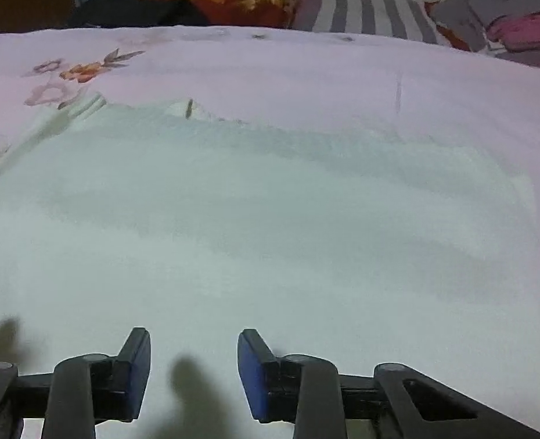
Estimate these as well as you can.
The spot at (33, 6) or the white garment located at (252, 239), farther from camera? the spot at (33, 6)
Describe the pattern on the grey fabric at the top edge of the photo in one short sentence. It has light and dark grey stripes.
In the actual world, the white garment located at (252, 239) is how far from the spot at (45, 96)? About 29.8 centimeters apart.
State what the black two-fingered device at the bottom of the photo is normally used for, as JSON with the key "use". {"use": "gripping and picking up objects"}
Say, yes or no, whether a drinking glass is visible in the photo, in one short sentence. No, there is no drinking glass in view.
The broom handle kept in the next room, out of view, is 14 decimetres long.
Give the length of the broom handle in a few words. 14 decimetres
